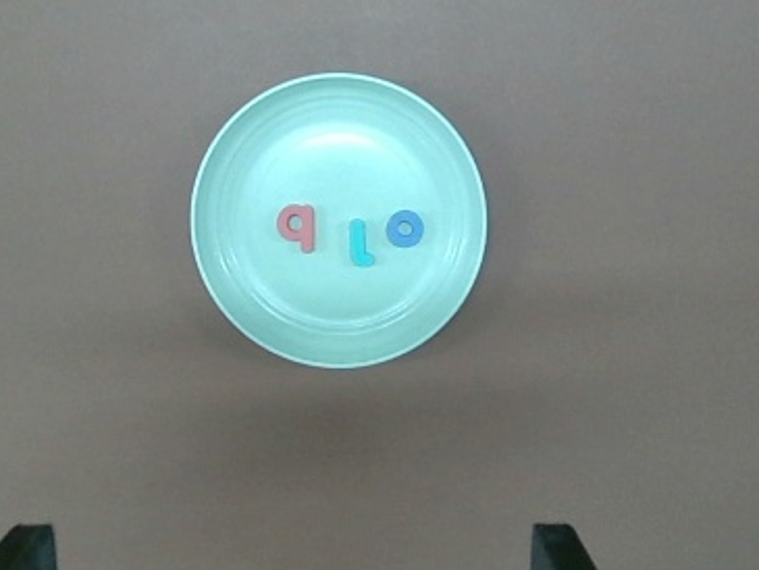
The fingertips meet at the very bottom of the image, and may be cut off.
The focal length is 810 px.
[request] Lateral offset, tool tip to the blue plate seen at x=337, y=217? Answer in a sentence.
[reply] It's 0.3 centimeters to the right.
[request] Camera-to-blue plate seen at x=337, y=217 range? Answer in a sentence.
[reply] I'd estimate 55.4 centimeters.
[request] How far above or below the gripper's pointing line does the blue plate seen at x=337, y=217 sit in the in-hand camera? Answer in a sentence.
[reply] Go 4.2 centimeters up.
